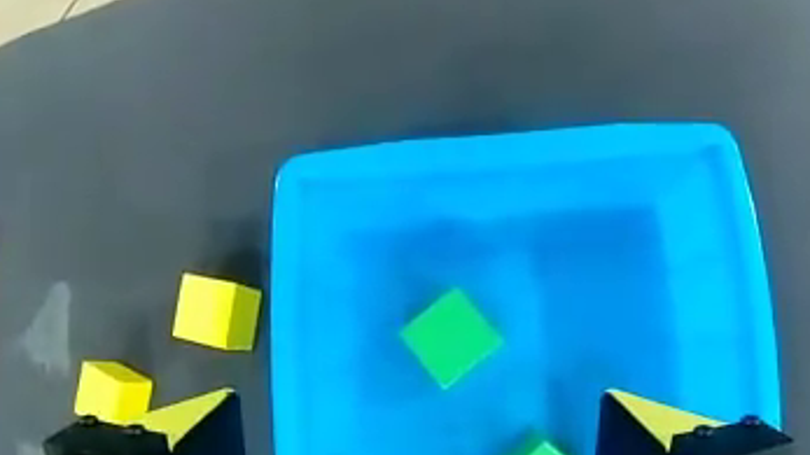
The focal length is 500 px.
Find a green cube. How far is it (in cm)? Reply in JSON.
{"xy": [451, 334], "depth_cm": 18.3}
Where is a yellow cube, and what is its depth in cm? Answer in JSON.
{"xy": [218, 311], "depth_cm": 20.1}
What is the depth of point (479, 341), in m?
0.182
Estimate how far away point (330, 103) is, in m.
0.256
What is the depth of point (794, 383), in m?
0.196
